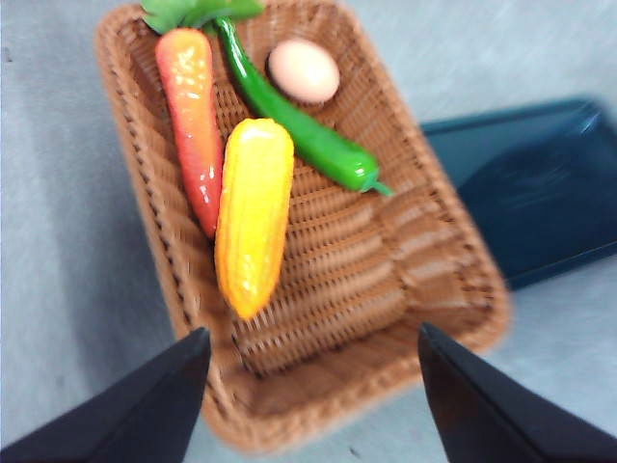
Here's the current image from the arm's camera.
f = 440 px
Compute the real length of the orange-yellow corn.
1) 135 mm
2) 93 mm

1

What would you say the width of the orange-yellow corn is?
1) 88 mm
2) 44 mm

2

If you measured from the camera, would the carrot or the egg be closer?
1) the carrot
2) the egg

1

quick check: the long green pepper or the orange-yellow corn closer to cam?
1) the long green pepper
2) the orange-yellow corn

2

Quick one: depth of the brown wicker basket?
1) 503 mm
2) 323 mm

2

Please check if the egg's width goes beyond 80 mm.
1) No
2) Yes

1

